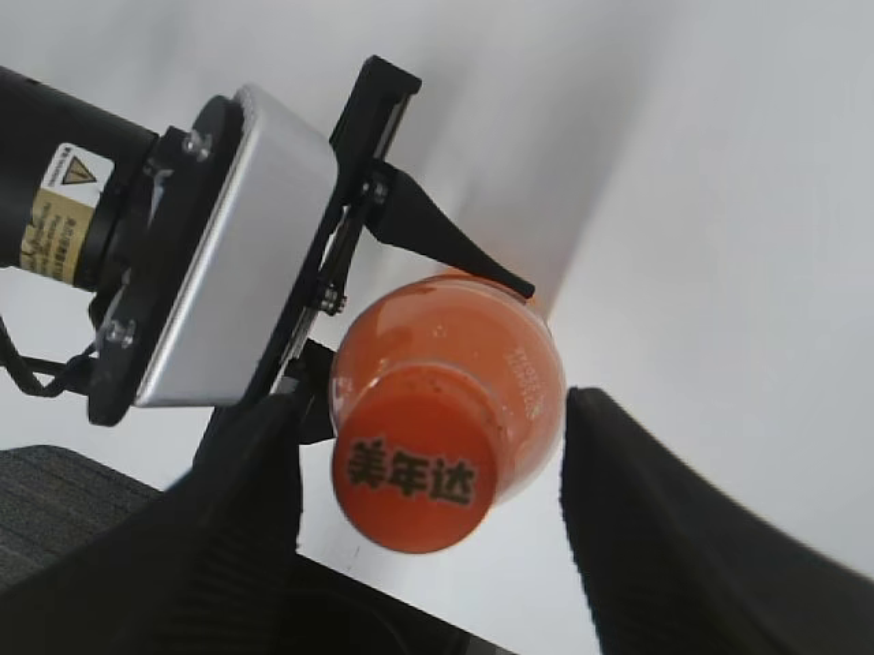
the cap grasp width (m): 0.027
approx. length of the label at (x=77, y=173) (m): 0.041
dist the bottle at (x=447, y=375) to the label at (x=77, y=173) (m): 0.138
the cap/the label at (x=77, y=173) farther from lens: label
